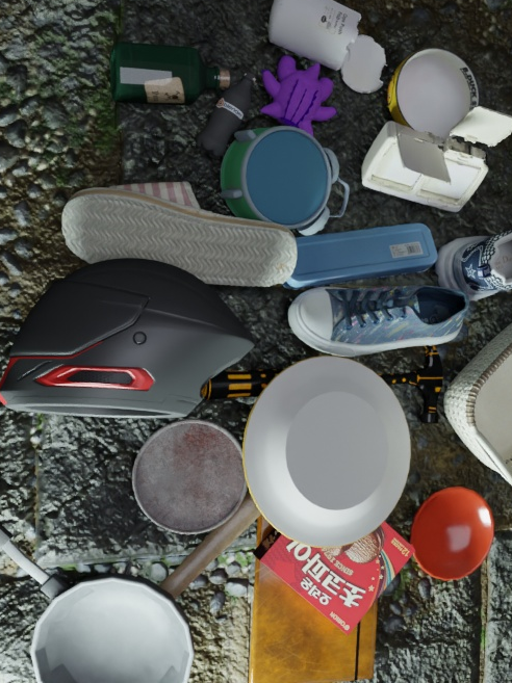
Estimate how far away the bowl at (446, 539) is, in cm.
125.9
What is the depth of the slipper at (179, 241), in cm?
109.3
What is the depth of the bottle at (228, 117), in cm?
113.4
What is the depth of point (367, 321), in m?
1.143
